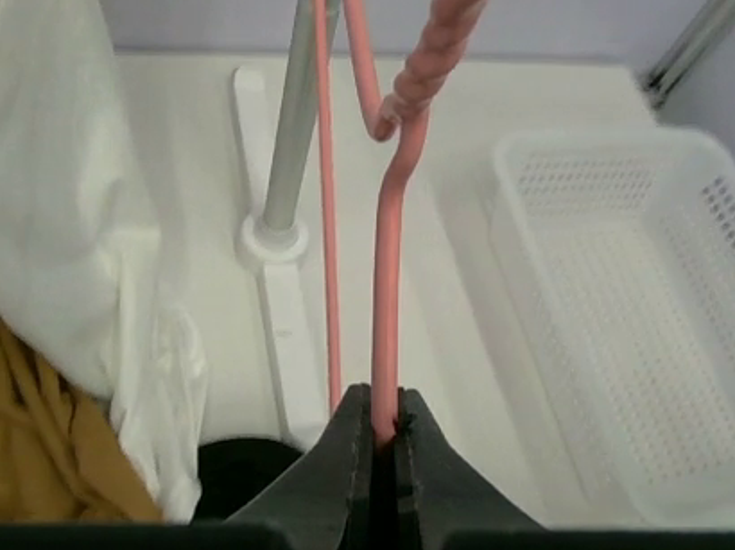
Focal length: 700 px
[request] How far away does the spot at pixel <217, 425> sit from the point where this was shot? (in centimetres) Number only.
[reply] 50.7
[request] Looking at this photo, is the spot at pixel <81, 110> or the spot at pixel <540, 495> farther from where the picture was taken?
[reply] spot at pixel <540, 495>
[request] The spot at pixel <734, 369> and the spot at pixel <58, 470>: which one is nearer to the camera?
[reply] spot at pixel <58, 470>
[request] distance from the spot at pixel <734, 369> to the spot at pixel <540, 495>? (in centimetres) Number only.
[reply] 24.5
[request] The spot at pixel <590, 325> vs the spot at pixel <119, 217>: is the first one farther from the camera?
[reply] yes
[request] Report the point-to-point distance between the spot at pixel <217, 425> and the spot at pixel <119, 217>. (in centimetres) Number only.
[reply] 16.1
[request] Calculate the distance from the spot at pixel <81, 110> to the spot at pixel <590, 325>. (in centimetres) Number only.
[reply] 45.9
